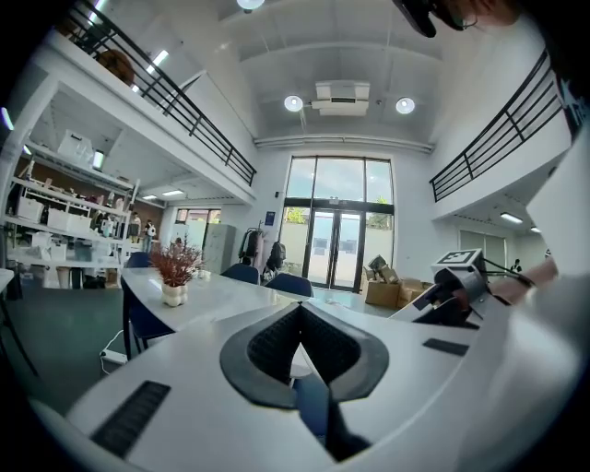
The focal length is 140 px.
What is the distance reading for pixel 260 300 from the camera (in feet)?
2.227

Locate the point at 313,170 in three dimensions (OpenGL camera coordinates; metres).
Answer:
(0.562, 2.269, -4.622)

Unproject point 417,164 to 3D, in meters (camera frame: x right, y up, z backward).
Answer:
(4.087, 2.405, -3.609)

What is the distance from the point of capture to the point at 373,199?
13.332 feet

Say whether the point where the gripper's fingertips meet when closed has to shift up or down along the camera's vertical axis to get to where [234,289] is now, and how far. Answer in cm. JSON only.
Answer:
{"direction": "down", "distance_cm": 28.6}

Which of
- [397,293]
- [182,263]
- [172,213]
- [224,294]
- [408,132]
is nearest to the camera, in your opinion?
[182,263]

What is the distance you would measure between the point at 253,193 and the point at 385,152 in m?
4.752

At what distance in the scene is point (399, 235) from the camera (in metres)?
3.538

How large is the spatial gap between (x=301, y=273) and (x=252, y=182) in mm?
3620

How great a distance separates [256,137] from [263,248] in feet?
13.219

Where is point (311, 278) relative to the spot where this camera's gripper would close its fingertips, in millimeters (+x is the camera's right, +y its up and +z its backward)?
(400, -1318, -4057)

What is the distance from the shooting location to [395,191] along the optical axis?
3750 mm

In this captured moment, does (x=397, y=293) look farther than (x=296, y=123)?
No

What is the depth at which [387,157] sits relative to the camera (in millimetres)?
3975

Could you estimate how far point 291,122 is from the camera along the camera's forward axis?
4.369 m

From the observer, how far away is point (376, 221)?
3.983m

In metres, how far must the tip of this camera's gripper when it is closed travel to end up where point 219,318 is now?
0.497

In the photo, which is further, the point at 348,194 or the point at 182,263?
the point at 348,194

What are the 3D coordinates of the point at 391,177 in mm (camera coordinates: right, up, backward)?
(3123, 1913, -3964)

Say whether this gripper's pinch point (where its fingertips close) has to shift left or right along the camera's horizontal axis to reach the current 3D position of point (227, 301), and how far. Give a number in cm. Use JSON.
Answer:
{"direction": "left", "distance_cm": 34.3}

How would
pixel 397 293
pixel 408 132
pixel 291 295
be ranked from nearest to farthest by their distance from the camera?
pixel 291 295, pixel 397 293, pixel 408 132

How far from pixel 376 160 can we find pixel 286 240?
13.835 feet

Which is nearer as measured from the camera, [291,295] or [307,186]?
[291,295]

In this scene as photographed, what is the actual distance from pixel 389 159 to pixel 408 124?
1.586 m

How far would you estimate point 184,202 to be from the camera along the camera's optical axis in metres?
5.372

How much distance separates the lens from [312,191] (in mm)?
4504

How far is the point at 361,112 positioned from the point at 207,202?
636.5 centimetres
